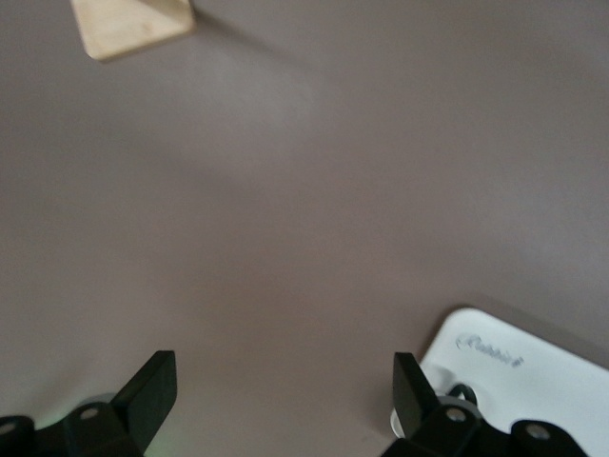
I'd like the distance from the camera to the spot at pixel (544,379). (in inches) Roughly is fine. The spot at pixel (544,379) sits about 19in away.
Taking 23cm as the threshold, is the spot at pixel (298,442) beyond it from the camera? Yes
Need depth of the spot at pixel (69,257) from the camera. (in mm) About 576mm.
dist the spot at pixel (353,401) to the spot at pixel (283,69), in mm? Approximately 471mm.
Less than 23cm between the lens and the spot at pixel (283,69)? No
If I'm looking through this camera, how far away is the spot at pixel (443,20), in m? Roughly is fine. I'd say 0.44m.
